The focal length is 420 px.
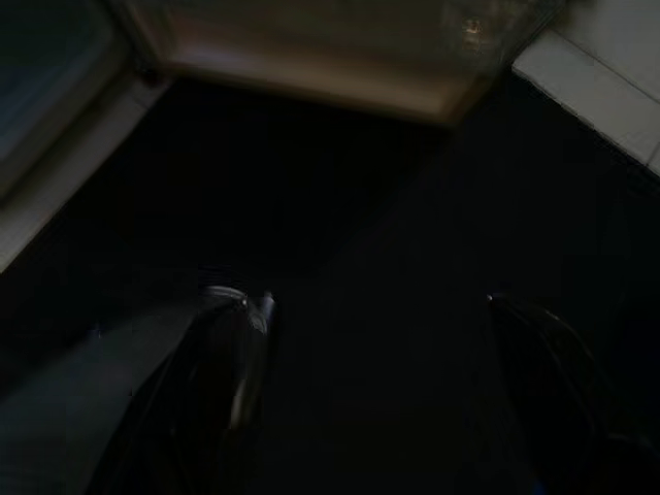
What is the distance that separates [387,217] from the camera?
648 millimetres

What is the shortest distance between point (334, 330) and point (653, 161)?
633mm

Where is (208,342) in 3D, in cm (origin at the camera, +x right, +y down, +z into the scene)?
(-2.3, 2.0, 8.1)

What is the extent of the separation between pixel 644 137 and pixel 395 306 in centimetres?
57.1

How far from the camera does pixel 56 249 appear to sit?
1.914ft

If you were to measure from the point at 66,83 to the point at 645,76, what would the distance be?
3.194 ft

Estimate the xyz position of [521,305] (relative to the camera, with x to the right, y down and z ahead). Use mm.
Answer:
(42, 14, 90)

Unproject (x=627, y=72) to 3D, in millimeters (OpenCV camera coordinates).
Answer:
(555, -310, 765)

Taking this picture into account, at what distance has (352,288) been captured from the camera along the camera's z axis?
62.0 cm

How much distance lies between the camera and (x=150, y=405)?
0.07 m

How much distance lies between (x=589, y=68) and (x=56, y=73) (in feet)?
2.85

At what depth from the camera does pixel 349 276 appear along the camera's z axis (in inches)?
24.56

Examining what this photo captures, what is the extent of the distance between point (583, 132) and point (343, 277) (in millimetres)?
484

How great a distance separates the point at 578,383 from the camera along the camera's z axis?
0.07m

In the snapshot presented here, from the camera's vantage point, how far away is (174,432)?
0.220ft

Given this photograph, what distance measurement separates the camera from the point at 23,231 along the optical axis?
59.4 centimetres

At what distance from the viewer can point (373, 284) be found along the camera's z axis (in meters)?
0.63
